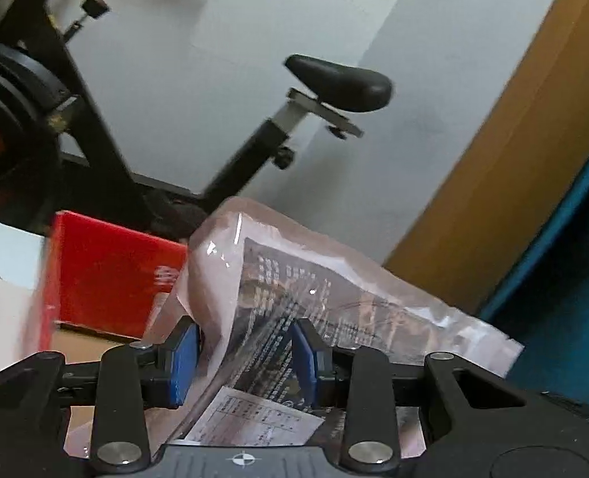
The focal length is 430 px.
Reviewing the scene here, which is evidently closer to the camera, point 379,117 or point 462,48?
point 462,48

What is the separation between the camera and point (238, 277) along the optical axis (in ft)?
0.526

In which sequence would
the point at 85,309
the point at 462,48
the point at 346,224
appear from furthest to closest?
1. the point at 346,224
2. the point at 462,48
3. the point at 85,309

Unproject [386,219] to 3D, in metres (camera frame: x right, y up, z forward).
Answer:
(0.203, 0.042, 0.928)

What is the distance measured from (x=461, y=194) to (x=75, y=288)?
2.215 feet

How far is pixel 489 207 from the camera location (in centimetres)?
78.5

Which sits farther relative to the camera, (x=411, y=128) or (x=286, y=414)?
(x=411, y=128)

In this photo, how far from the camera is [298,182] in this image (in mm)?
1289

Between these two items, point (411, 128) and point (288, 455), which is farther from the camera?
point (411, 128)

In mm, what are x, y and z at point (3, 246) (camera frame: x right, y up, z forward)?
(-308, -10, 378)

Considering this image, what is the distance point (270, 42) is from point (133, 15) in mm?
373

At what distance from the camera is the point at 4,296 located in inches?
12.95

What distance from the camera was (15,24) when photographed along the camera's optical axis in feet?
1.959

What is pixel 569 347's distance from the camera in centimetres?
57.7

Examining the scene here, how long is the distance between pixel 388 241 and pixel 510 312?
372 mm

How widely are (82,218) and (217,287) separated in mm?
189

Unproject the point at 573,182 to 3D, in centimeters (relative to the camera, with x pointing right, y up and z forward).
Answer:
(66.4, 12.6, 84.4)

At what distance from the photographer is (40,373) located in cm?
7.8

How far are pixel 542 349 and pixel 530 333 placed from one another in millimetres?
48

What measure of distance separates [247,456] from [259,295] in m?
0.102

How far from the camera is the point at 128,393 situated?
7.7 cm

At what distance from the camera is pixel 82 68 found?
92.9cm

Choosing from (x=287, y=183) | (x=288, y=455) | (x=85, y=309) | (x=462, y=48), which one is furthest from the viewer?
(x=287, y=183)
